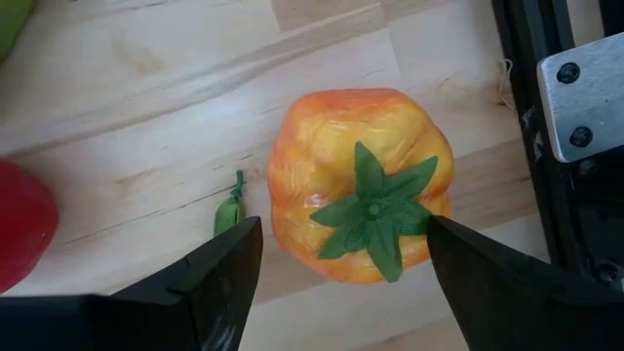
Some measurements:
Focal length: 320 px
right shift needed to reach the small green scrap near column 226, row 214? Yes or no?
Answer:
No.
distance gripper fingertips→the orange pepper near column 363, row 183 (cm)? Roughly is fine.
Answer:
2 centimeters away.
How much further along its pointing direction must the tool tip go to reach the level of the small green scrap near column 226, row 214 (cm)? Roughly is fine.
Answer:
That'd be 5 centimeters.
